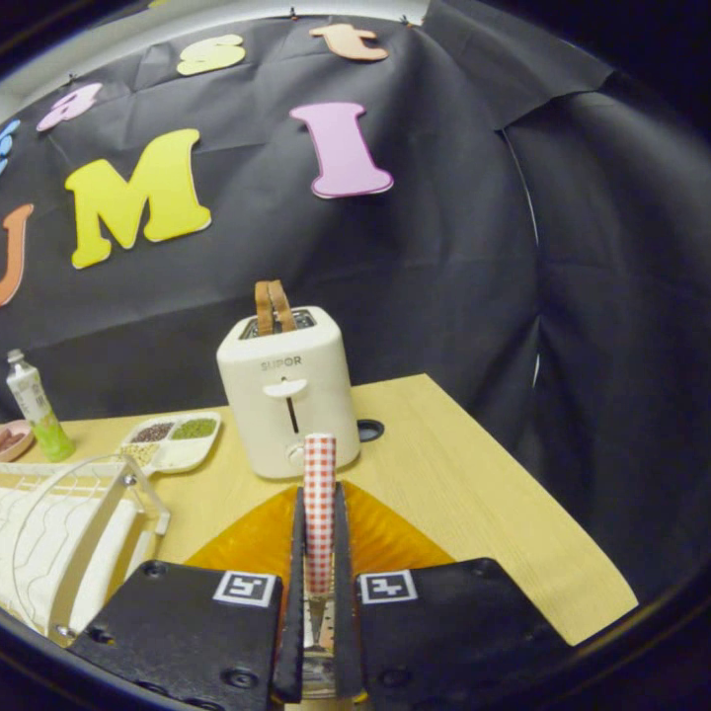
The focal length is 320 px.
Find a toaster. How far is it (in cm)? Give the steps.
Location: (284, 368)
Edge pixels: (230, 405), (349, 381)
Size in pixels = √((349 − 230)² + (405 − 381)²) = 121 px
Actual size ≈ 11.2 cm
Depth = focal length × actual size ÷ size in pixels = 320 × 11.2 ÷ 121 = 29.6 cm
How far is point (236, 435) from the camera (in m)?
0.44
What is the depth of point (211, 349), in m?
0.59
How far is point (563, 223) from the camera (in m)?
0.45
